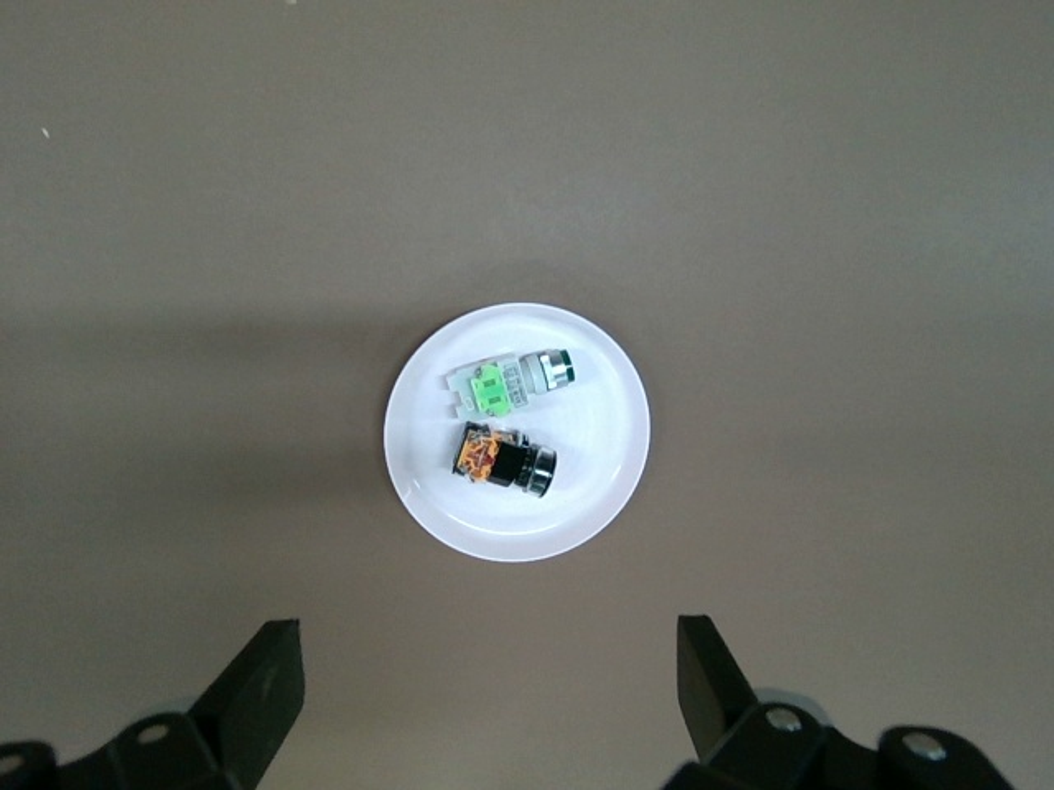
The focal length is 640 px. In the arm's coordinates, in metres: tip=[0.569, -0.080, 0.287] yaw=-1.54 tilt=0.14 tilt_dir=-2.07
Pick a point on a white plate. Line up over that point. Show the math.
White plate: at (590, 420)
Spot straight below the gripper: (461, 412)
Gap right in the picture ≈ 0.091 m
Gap up in the picture ≈ -0.012 m
Picture right, in the arm's axes = (cos(yaw), sin(yaw)) = (cos(-1.54), sin(-1.54)) = (0.031, -1.000)
Picture up, in the arm's axes = (-sin(yaw), cos(yaw)) = (1.000, 0.031)
Move = gap right × picture right + gap up × picture up = 0.091 × (0.031, -1.000) + (-0.012) × (1.000, 0.031) = (-0.009, -0.091) m
Target = tip + move = (0.569, -0.080) + (-0.009, -0.091) = (0.560, -0.171) m
Distance to move = √((-0.009)² + (-0.091)²) = 0.091 m
Lined up before moving (within 0.02 m)? 0.091 ≥ 0.02, so no
